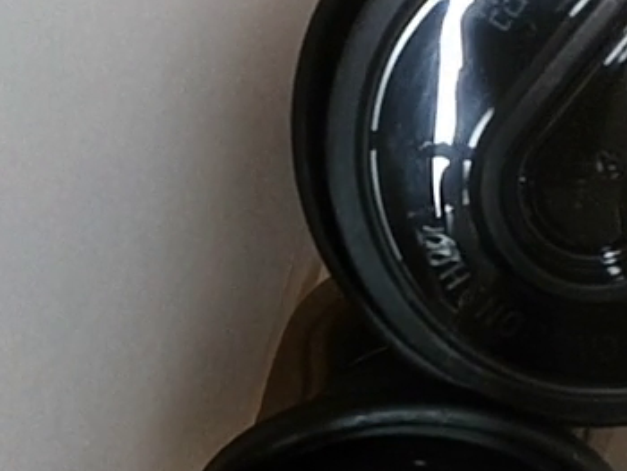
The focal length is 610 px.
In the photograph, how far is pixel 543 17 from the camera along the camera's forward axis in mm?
76

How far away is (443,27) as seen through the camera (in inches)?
3.13

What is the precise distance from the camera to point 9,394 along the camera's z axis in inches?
5.16

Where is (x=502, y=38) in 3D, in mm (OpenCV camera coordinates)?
(25, -28, 78)

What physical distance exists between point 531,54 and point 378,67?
0.02 meters

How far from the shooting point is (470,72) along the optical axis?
8.0cm

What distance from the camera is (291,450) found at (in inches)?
3.44

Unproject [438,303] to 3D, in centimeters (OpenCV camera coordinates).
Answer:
(1.8, 1.0, 8.8)

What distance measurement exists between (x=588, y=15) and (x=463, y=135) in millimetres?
25

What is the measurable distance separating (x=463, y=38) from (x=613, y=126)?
25 mm

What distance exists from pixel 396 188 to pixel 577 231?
27 mm

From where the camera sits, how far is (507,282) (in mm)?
86

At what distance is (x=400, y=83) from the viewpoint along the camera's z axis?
0.08 metres

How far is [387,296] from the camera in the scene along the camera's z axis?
8.8 cm

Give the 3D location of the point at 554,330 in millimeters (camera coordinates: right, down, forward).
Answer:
(36, 14, 85)

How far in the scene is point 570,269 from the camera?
0.08 meters
